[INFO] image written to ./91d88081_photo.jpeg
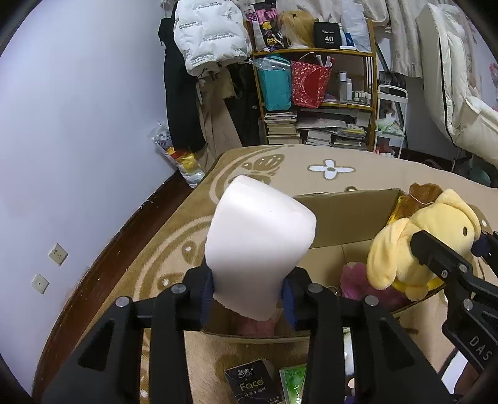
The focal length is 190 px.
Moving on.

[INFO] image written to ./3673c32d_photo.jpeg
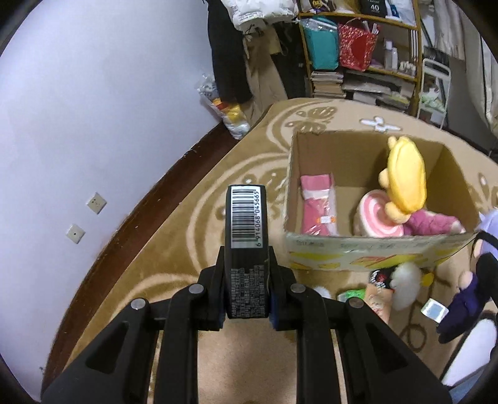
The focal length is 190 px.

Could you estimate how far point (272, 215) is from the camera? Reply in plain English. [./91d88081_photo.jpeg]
The camera sees point (272, 215) at a depth of 86 mm.
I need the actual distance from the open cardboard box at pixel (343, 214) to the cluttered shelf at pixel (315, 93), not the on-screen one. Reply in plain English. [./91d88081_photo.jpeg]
The cluttered shelf at pixel (315, 93) lies at a distance from the open cardboard box at pixel (343, 214) of about 859 mm.
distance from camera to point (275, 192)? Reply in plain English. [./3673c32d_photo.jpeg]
Point (275, 192) lies at roughly 326 mm from the camera.
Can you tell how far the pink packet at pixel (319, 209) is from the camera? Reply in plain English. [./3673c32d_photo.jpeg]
The depth of the pink packet at pixel (319, 209) is 244 mm.
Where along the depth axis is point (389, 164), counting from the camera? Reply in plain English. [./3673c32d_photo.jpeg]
From where the picture was taken, point (389, 164) is about 160 mm away.
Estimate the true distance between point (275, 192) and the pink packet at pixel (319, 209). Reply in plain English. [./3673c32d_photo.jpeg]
The 3D distance between point (275, 192) and the pink packet at pixel (319, 209) comes to 99 mm.
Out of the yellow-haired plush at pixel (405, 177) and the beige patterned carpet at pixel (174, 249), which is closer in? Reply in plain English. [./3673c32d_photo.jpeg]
Of the yellow-haired plush at pixel (405, 177) and the beige patterned carpet at pixel (174, 249), the camera is closer to the yellow-haired plush.
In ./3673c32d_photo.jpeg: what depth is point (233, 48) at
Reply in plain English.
The distance from the camera to point (233, 48) is 742 mm.
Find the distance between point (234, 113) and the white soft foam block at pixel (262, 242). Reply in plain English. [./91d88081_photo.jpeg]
Measured point to point, point (234, 113) and the white soft foam block at pixel (262, 242) are 1105 mm apart.
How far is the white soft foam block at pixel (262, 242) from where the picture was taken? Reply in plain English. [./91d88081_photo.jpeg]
Along the camera's viewing axis, the white soft foam block at pixel (262, 242) is 86 mm out.
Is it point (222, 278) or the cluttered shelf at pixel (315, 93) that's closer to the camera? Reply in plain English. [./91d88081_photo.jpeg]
Of the two, point (222, 278) and the cluttered shelf at pixel (315, 93), the one nearest the camera is point (222, 278).
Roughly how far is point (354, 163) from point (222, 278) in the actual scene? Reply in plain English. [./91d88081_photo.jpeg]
From point (354, 163) to point (222, 278) it is 462 mm.
